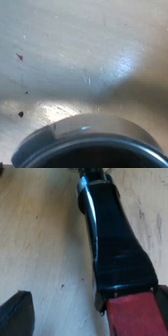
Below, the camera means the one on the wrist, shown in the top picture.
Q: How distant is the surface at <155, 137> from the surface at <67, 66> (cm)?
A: Approximately 7.3 centimeters.
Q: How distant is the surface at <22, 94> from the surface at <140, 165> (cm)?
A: Approximately 14.3 centimeters.
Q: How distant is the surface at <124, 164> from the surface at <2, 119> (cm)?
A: Approximately 15.0 centimeters.
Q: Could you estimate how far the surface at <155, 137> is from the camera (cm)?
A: Around 23.6 centimeters.
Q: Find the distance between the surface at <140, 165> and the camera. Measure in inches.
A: Maybe 4.9 inches.
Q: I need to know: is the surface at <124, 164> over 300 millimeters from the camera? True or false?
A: false
